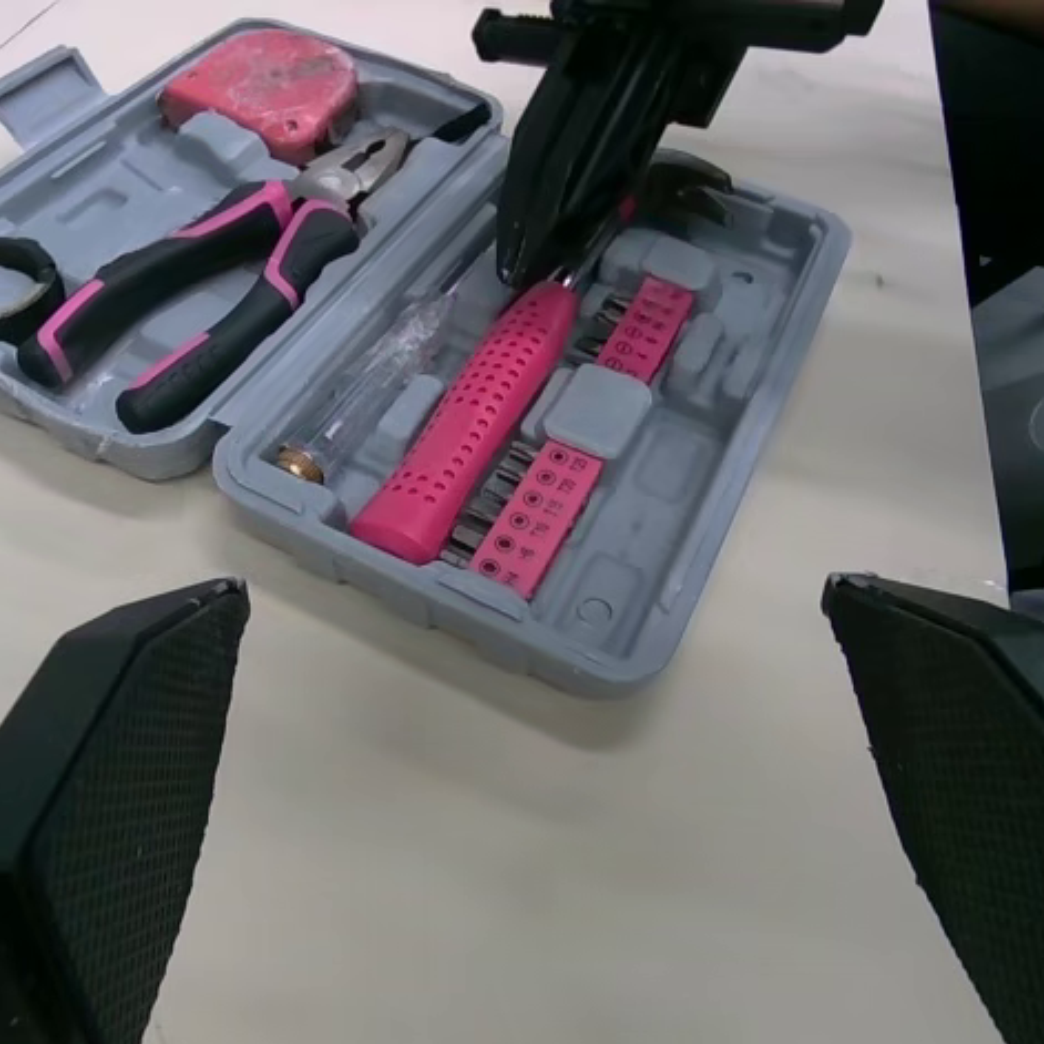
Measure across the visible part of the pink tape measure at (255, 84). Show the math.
Actual size: about 5.8 cm
Opposite edges: (192, 64), (346, 114)
Size in pixels = sqrt((346 - 192)^2 + (114 - 64)^2) = 162 px
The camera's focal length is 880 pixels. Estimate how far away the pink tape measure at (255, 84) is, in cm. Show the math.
Depth = focal length * actual size / size in pixels = 880 * 5.8 / 162 = 31.5 cm
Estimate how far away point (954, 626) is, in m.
0.078
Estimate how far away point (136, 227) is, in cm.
27.2
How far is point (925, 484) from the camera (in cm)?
24.8
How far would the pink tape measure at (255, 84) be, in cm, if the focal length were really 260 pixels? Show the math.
Depth = focal length * actual size / size in pixels = 260 * 5.8 / 162 = 9.3 cm
